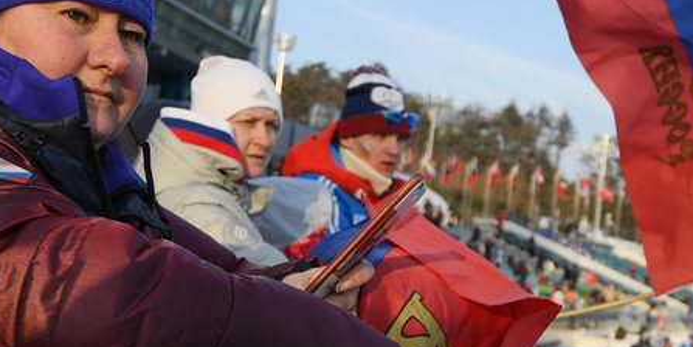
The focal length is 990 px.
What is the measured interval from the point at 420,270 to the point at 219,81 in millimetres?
2508

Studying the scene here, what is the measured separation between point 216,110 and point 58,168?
283 centimetres

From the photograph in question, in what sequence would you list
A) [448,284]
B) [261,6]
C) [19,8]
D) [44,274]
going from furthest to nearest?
1. [261,6]
2. [448,284]
3. [19,8]
4. [44,274]

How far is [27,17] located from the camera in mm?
1554

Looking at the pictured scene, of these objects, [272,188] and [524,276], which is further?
[524,276]

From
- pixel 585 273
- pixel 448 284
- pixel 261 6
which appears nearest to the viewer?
pixel 448 284

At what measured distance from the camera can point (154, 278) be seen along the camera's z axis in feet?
3.58

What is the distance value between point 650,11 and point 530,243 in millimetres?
52178

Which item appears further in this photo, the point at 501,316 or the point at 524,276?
the point at 524,276

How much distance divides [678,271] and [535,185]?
185ft

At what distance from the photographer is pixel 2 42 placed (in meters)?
1.56

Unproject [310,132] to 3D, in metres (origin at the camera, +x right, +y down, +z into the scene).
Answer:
(-1.67, -1.91, 46.27)

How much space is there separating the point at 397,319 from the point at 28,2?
2.76ft

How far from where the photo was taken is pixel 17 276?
1.04 m

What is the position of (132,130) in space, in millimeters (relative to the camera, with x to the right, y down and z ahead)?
(-902, -180, 4179)

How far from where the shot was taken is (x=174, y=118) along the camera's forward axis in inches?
145

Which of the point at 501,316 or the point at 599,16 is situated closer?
the point at 501,316

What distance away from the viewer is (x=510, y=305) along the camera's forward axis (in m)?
1.94

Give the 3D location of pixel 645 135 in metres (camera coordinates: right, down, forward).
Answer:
(1.24, -0.16, 4.13)

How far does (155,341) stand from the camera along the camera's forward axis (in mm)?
1067

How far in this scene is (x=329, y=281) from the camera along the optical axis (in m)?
1.62

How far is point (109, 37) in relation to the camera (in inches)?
63.5

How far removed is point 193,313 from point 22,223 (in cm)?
21
